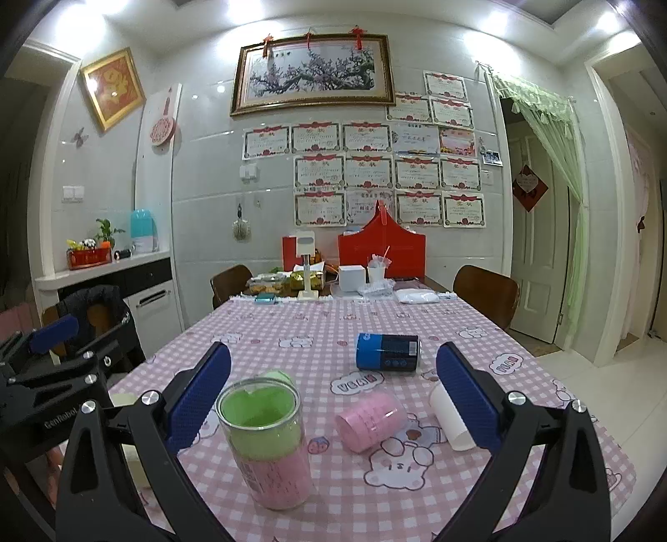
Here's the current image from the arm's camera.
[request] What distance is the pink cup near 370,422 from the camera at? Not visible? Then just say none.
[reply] Approximately 0.248 meters.
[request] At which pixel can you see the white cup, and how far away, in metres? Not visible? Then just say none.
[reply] 449,421, 0.244 meters
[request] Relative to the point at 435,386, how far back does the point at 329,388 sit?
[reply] Approximately 0.097 meters.
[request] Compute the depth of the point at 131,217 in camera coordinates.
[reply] Approximately 1.230 meters.
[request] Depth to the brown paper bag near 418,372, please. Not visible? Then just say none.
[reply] none
